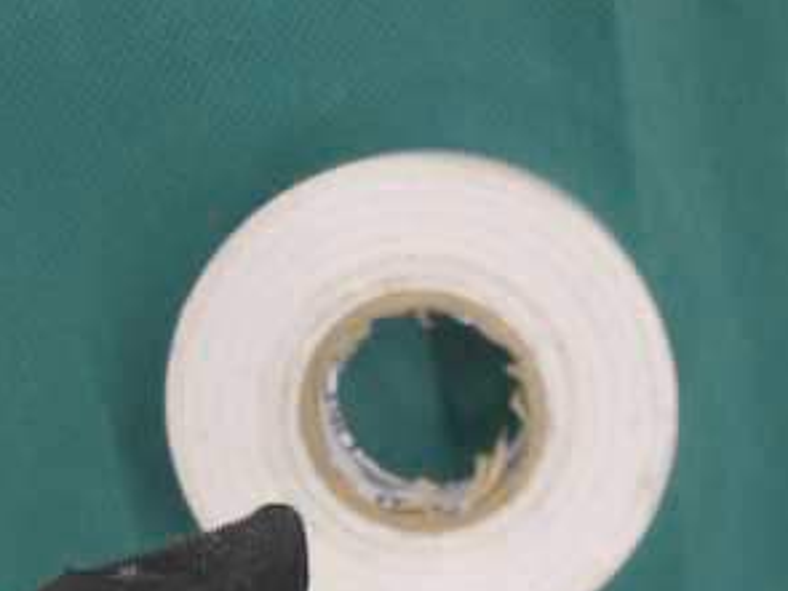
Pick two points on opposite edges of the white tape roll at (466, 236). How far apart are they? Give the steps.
True span ≈ 7.6 cm
Edge pixels: (243, 223), (611, 573)
Span in pixels = √((611 - 243)² + (573 - 223)²) = 508 px
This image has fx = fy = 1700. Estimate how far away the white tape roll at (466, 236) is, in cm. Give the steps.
Depth = focal length × true span / span in pixels = 1700 × 7.6 / 508 = 25.4 cm
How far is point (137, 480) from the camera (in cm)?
27.5
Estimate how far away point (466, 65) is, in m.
0.260
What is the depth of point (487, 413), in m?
0.271
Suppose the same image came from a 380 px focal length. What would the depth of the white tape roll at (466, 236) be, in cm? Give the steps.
Depth = focal length × true span / span in pixels = 380 × 7.6 / 508 = 5.7 cm
